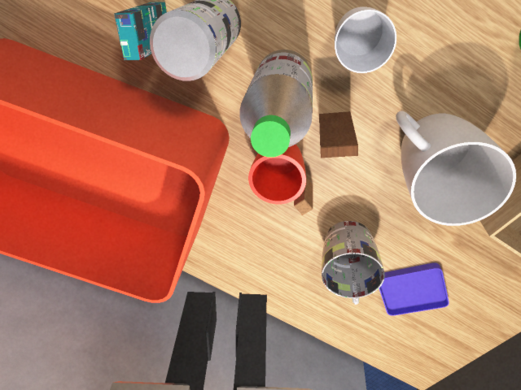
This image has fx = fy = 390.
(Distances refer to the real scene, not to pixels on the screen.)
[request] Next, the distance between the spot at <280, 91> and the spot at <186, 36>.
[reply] 3 inches
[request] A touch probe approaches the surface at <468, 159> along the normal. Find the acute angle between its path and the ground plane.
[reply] 13 degrees
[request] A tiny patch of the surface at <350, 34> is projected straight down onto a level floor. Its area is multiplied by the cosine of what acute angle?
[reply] 0 degrees
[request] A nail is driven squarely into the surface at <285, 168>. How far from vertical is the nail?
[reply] 1 degree
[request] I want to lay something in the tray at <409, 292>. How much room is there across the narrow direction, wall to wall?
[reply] 3 inches
